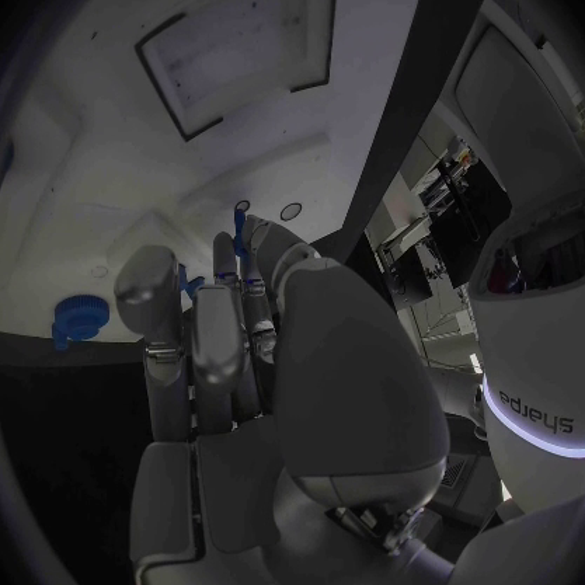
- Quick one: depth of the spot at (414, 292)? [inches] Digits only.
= 52.1
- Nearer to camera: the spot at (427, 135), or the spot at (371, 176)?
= spot at (371, 176)
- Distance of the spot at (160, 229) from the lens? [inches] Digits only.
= 4.5
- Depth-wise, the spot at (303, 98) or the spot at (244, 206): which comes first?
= spot at (303, 98)
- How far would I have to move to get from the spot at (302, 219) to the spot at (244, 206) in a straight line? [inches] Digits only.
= 3.0
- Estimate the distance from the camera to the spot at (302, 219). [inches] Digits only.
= 7.8
